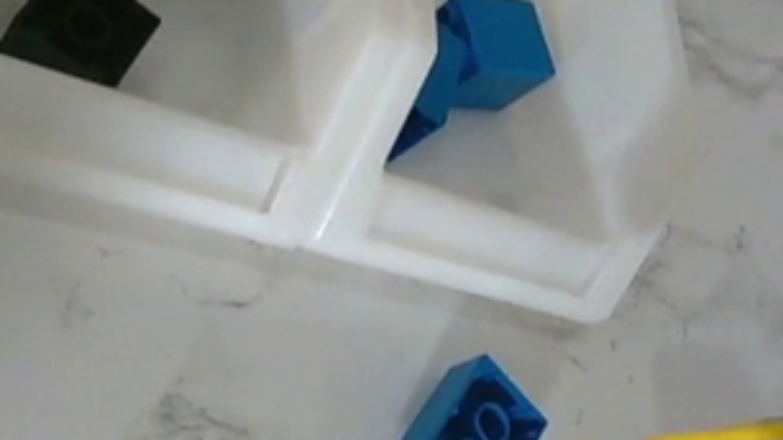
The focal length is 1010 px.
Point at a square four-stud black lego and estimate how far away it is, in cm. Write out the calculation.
Position in the image: (78, 26)
Endpoints: (32, 0), (126, 70)
Size in pixels = √((126 - 32)² + (70 - 0)²) = 117 px
Actual size ≈ 3.1 cm
Depth = focal length · actual size / size in pixels = 1010 · 3.1 / 117 = 26.8 cm
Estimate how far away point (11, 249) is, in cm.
26.9
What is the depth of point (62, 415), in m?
0.260
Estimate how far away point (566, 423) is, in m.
0.359
